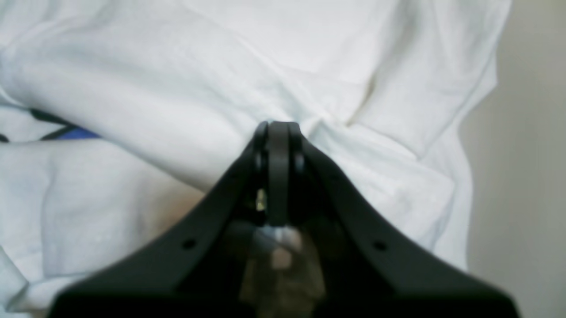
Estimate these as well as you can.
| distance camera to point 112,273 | 5 cm |
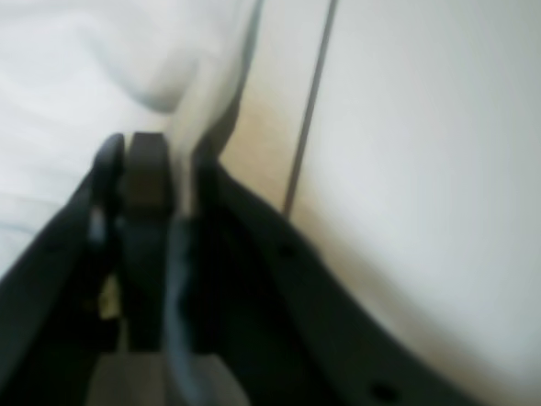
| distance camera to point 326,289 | 8 cm |
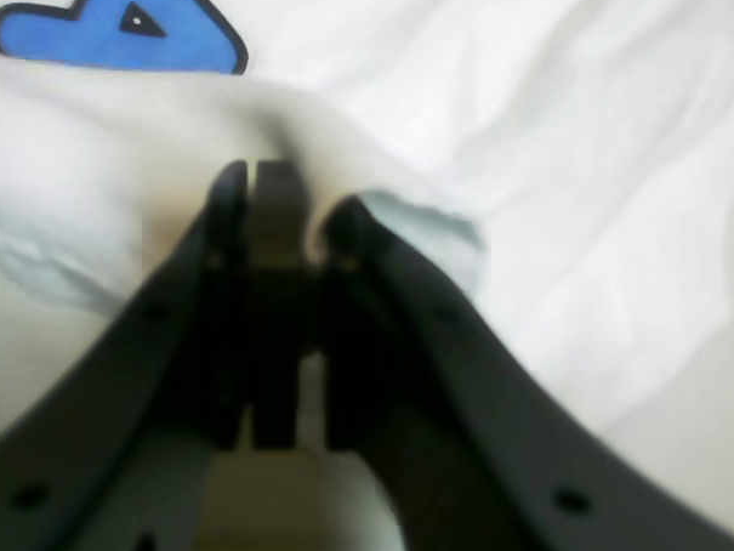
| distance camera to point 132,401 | 7 cm |
